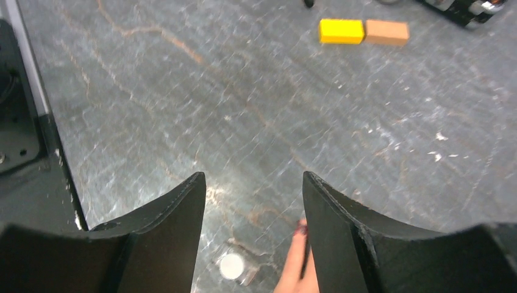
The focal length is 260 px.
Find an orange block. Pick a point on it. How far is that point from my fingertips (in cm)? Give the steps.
Where the fingertips would meet: pixel (254, 177), depth ≈ 15.0 cm
Orange block: pixel (386, 33), depth ≈ 31.4 cm
Ahead = object depth - fingertip depth = 31.4 - 15.0 = 16.4 cm
Right of the fingertips ≈ 15.7 cm
Down from the fingertips ≈ -15.4 cm
Total distance = √(ahead² + right² + down²) = √(16.4² + 15.7² + (-15.4)²) = 27.4 cm
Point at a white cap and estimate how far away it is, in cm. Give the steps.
Position in the image: (232, 262)
Opposite edges: (219, 266), (244, 266)
Span in the image = 244 - 219 = 25 px
True span ≈ 1.6 cm
Depth = focal length × true span / span in the image = 260 × 1.6 / 25 = 16.6 cm
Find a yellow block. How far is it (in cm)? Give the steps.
Position in the image: (339, 30)
Opposite edges: (319, 30), (363, 32)
Span in the image = √((363 - 319)² + (32 - 30)²) = 44 px
True span ≈ 5.3 cm
Depth = focal length × true span / span in the image = 260 × 5.3 / 44 = 31.3 cm
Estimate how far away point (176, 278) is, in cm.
9.3
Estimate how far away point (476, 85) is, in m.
0.30
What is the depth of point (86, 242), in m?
0.04
